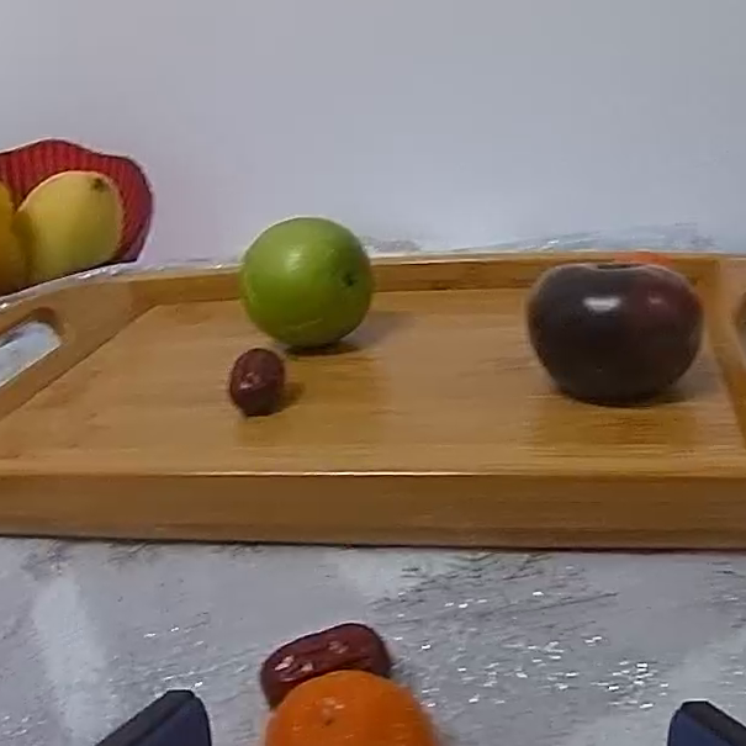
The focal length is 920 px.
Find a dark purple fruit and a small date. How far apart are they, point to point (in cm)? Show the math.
Dark purple fruit: at (613, 332), depth ≈ 31.0 cm
Small date: at (332, 649), depth ≈ 20.9 cm
Difference across the image ≈ 12.4 cm
Depth difference = 31.0 - 20.9 = 10.1 cm
Distance = √(difference across the image² + depth difference²) = √(12.4² + 10.1²) = 16.0 cm
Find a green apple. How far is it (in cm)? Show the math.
Location: (305, 270)
Opposite edges: (241, 282), (373, 282)
Apparent span = 373 - 241 = 132 px
Real span ≈ 5.8 cm
Distance from the camera = focal length · real span / apparent span = 920 · 5.8 / 132 = 40.4 cm
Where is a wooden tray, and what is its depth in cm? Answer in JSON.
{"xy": [428, 432], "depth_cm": 32.3}
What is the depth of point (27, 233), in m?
0.546
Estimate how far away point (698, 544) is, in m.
0.253
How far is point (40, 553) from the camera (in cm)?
28.6
